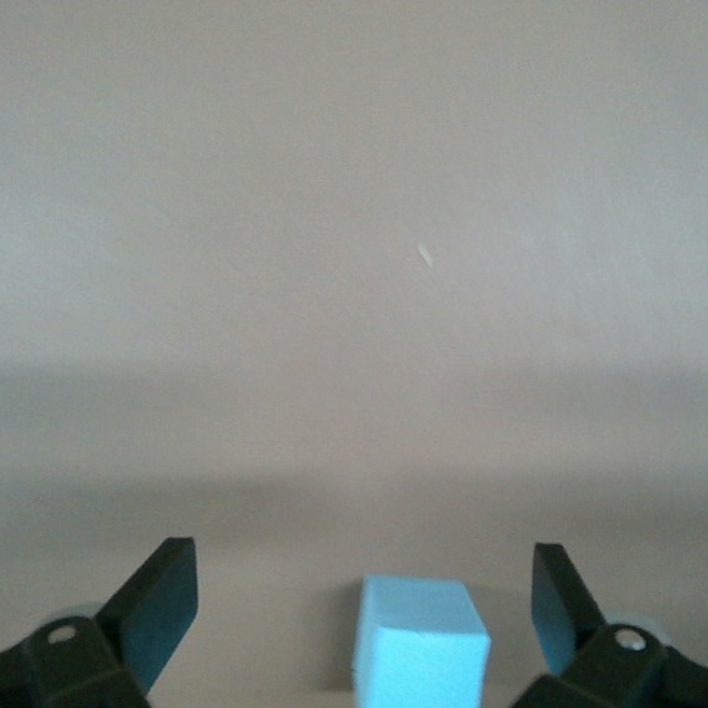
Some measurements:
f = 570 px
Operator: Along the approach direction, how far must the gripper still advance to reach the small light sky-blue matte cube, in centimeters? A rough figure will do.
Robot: About 9 cm.
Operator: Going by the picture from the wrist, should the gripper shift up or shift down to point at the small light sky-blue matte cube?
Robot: Down.
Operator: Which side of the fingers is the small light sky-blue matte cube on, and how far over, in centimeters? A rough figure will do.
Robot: Right: 2 cm.
